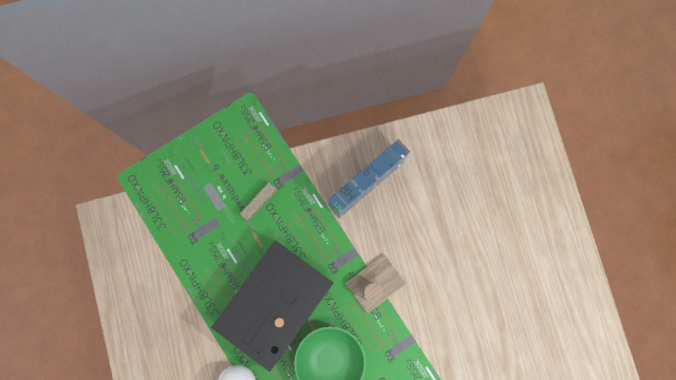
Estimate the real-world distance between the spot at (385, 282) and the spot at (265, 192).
About 272 mm
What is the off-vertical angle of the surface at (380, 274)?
About 89 deg
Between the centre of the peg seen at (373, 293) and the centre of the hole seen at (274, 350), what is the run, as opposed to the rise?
About 194 mm
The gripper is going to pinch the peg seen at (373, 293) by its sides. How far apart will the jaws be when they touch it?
About 34 mm
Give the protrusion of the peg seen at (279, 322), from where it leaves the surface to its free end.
About 12 mm
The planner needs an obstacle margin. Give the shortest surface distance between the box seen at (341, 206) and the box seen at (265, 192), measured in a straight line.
About 101 mm
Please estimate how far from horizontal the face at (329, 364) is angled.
About 0 deg
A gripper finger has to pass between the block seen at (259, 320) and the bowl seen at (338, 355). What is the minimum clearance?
About 14 mm
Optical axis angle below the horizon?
About 82 deg
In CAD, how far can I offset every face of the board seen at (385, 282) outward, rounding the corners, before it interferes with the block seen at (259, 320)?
About 20 mm
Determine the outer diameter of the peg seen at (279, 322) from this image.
About 15 mm
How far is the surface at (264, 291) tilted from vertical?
About 90 deg
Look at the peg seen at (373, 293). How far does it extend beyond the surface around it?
About 53 mm
